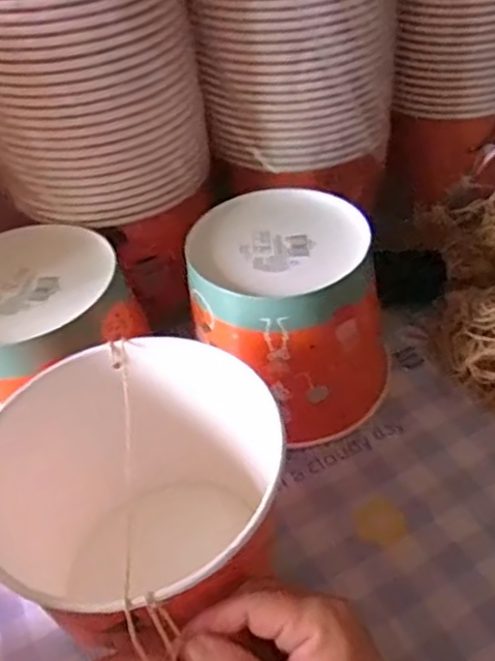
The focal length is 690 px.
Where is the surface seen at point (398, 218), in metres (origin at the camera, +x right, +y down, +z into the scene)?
(0.139, -0.103, 0.620)

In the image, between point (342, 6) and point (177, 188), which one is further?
point (177, 188)

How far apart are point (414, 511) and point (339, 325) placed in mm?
138

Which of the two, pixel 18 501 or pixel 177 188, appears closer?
pixel 18 501

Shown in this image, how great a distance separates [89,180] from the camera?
1.632 ft

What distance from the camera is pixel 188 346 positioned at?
0.416 meters

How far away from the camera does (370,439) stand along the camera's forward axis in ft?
1.701

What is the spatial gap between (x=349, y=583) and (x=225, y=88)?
365 mm

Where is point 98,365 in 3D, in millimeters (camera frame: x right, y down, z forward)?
(-88, 21, 418)

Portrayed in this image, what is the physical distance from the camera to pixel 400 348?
590mm

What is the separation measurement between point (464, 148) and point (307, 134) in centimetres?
18.2

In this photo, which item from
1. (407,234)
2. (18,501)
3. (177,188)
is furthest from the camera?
(407,234)

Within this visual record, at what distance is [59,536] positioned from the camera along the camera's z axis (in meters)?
0.388

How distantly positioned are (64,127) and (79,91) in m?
0.027

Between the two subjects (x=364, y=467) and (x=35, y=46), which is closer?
(x=35, y=46)

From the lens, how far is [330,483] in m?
0.497

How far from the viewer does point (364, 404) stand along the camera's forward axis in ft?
1.730

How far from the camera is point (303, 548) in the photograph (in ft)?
1.517

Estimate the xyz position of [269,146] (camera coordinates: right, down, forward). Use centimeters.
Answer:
(1.7, -14.7, 54.3)

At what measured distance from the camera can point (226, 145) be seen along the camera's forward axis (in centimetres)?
55.8

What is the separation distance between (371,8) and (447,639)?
43.1cm

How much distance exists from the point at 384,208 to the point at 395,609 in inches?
13.54

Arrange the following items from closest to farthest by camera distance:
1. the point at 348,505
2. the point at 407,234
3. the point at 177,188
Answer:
1. the point at 348,505
2. the point at 177,188
3. the point at 407,234
